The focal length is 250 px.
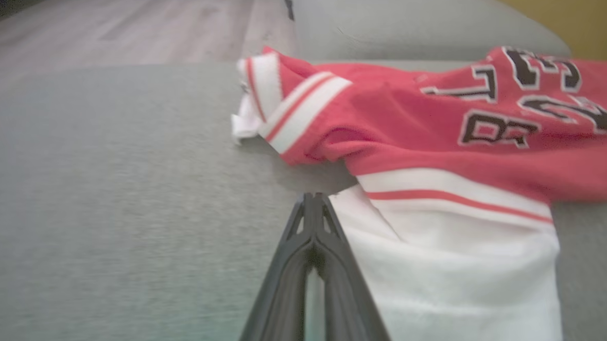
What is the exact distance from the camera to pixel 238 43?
126.4 cm

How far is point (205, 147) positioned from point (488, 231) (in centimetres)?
16.9

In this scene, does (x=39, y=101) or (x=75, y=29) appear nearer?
(x=39, y=101)

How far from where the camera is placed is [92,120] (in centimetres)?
19.6

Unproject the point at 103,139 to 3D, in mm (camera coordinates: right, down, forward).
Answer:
(-141, -22, 179)

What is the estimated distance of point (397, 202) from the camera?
0.118 meters

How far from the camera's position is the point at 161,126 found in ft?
0.620

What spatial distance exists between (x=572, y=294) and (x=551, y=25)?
2.698ft

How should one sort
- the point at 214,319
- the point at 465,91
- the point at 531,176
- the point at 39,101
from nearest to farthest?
the point at 214,319
the point at 531,176
the point at 465,91
the point at 39,101

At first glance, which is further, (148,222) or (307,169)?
(307,169)

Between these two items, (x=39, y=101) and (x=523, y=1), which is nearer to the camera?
(x=39, y=101)

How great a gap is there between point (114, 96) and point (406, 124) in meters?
0.237

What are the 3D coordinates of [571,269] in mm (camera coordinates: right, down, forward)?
(136, 50, 115)

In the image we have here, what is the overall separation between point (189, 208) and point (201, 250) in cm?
2.7

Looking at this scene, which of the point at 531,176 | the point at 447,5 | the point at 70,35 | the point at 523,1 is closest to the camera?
the point at 531,176

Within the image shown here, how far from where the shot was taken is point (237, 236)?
0.126m

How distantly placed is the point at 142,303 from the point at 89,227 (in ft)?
0.186

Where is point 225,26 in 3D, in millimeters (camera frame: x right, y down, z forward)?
(-431, -797, 1421)

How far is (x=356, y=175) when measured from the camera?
138 millimetres

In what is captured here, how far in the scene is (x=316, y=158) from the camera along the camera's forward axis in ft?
0.482

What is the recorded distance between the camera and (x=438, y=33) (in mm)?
471

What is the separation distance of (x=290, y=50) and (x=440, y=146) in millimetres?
1216

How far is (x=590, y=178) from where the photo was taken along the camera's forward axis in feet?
0.444
